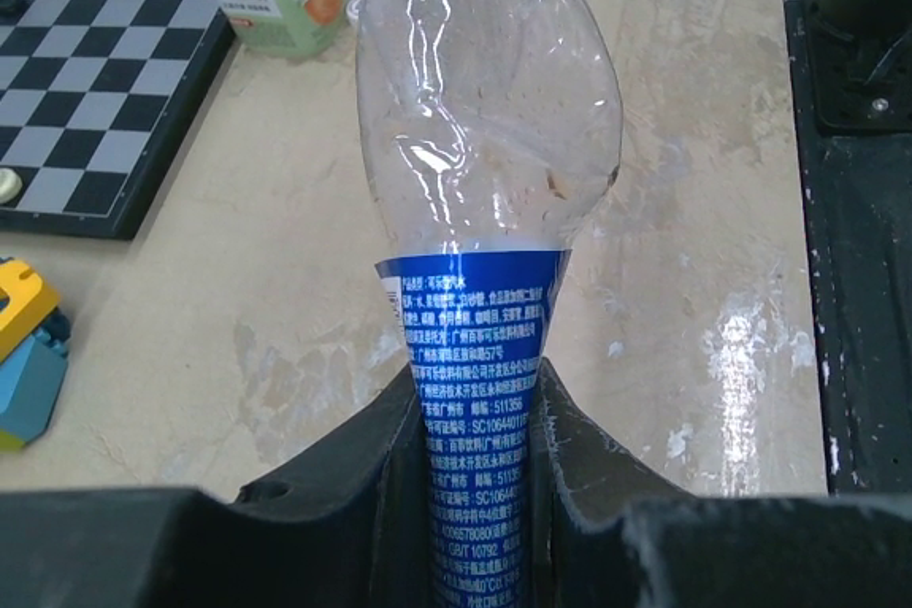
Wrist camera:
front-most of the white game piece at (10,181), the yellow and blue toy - the yellow and blue toy
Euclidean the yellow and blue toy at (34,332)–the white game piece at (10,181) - 5 in
